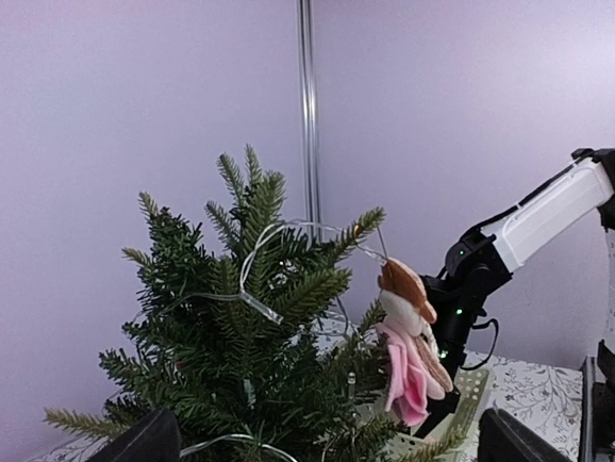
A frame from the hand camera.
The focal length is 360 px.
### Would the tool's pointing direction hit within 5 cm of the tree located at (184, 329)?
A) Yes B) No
B

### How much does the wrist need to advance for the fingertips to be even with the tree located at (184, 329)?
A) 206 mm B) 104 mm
B

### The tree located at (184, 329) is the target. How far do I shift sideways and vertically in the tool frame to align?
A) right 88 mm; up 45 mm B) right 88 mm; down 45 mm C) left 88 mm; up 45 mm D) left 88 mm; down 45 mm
D

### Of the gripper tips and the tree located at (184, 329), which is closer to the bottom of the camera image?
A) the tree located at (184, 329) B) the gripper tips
B

